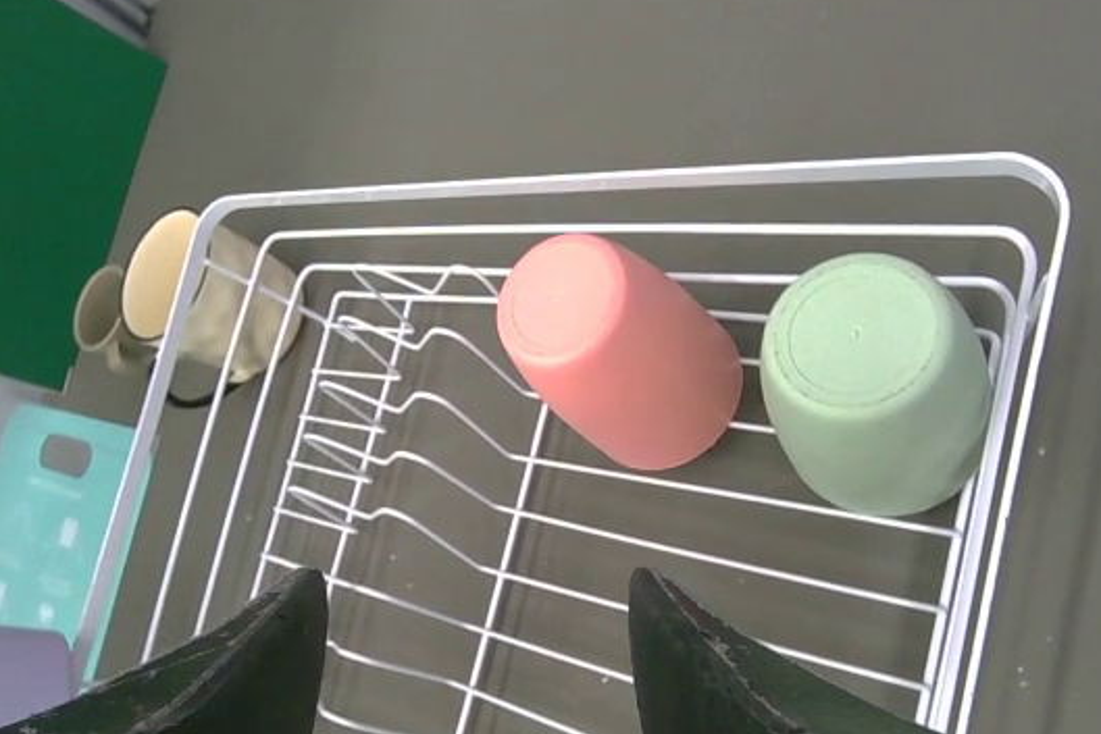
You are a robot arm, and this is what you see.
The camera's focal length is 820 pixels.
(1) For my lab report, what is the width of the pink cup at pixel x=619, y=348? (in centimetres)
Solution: Approximately 6.8 cm.
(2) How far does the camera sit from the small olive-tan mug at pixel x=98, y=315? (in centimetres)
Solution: Its depth is about 61.6 cm.
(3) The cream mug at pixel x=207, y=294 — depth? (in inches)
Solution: Estimated at 19.2 in.
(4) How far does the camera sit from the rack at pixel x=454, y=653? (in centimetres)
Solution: That's 43.2 cm.
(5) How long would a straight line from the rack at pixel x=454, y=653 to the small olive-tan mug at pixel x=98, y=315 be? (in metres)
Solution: roughly 0.399 m
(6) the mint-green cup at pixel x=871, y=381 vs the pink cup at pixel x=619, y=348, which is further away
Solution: The pink cup, I'd say.
